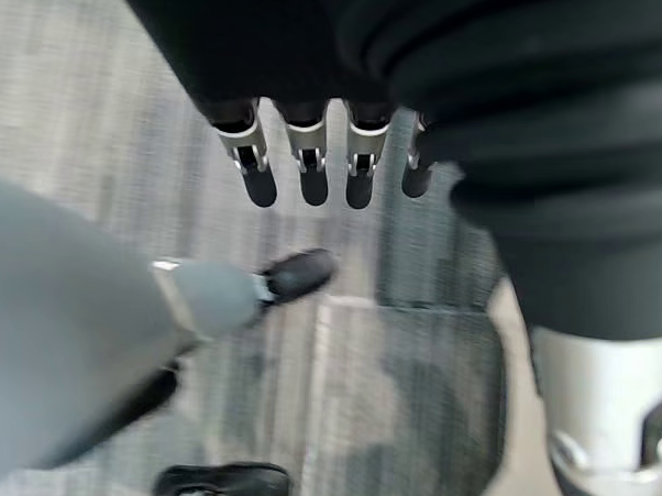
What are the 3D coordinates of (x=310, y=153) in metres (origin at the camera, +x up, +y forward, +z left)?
(0.044, 0.157, 0.010)

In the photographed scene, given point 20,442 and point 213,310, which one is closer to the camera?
point 20,442

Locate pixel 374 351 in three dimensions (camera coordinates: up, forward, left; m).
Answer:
(-0.175, 0.559, -0.073)

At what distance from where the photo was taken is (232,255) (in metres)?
0.531

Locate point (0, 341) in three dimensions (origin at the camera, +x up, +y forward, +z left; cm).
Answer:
(-2.8, 9.8, 9.8)

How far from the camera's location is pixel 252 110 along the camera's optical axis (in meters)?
0.114

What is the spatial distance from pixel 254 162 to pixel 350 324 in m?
0.448

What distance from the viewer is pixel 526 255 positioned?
6.3cm

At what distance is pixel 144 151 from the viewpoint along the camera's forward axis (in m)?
0.522

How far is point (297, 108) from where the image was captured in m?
0.121

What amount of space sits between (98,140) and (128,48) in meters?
0.153

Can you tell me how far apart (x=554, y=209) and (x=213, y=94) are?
79mm

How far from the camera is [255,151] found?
13.7 centimetres

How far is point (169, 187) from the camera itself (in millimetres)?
523

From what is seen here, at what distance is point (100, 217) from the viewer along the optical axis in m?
0.503

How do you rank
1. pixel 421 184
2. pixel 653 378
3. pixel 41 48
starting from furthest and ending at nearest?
pixel 41 48
pixel 421 184
pixel 653 378

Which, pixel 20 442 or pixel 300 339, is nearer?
pixel 20 442

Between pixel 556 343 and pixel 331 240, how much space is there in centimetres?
49.3

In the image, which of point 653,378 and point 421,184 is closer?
point 653,378

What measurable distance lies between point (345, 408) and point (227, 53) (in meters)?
0.570

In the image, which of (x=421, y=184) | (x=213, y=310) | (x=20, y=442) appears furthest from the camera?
(x=213, y=310)

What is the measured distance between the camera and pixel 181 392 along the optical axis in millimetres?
519

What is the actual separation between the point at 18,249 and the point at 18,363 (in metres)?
0.036
